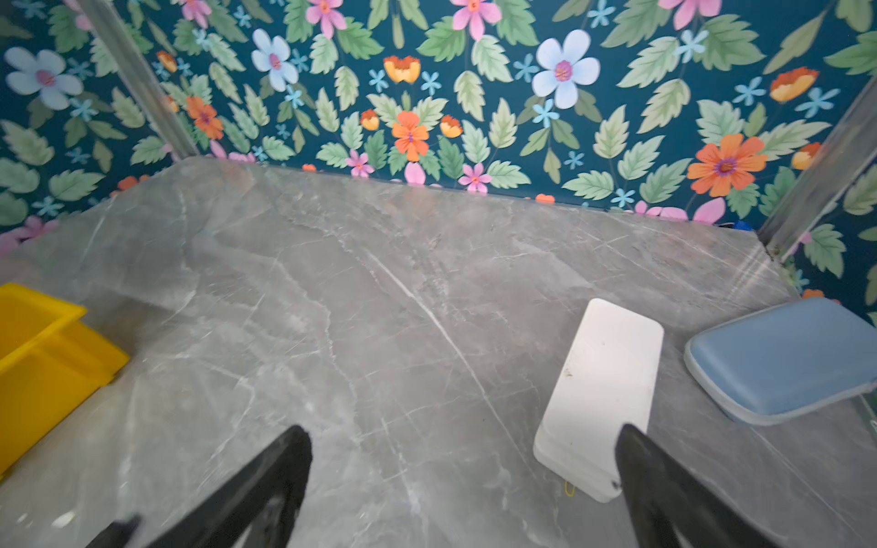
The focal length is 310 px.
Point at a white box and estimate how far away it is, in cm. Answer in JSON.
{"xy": [600, 393], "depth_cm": 23.6}
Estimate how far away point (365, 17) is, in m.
0.444
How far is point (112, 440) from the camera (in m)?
0.285
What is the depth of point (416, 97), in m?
0.490
